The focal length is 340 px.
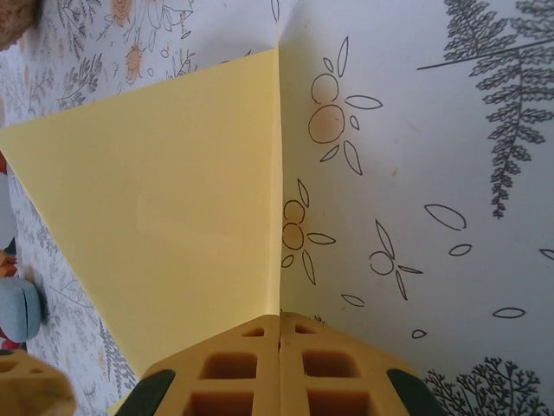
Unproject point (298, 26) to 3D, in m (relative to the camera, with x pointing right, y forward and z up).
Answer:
(0.006, 0.102, 0.055)

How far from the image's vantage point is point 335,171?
0.098m

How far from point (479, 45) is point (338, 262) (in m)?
0.063

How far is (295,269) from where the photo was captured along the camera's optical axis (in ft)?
0.367

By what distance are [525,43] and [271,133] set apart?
0.067 m

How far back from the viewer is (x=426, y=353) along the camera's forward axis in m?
0.084

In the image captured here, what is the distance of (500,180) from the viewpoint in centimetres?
7.0

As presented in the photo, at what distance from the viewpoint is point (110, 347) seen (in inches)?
9.83

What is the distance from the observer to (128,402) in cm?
5.5

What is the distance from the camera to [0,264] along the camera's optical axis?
1.838 feet

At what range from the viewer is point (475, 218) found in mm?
74

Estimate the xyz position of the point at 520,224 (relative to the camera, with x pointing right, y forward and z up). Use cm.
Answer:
(4.9, 6.8, -0.4)

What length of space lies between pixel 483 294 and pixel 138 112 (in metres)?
0.112

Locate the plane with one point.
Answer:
(174, 207)

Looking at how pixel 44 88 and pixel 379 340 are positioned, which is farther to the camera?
pixel 44 88

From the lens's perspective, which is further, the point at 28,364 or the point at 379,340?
the point at 28,364

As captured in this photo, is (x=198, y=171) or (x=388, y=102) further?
(x=198, y=171)

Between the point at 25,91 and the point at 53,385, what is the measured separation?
14.11 inches
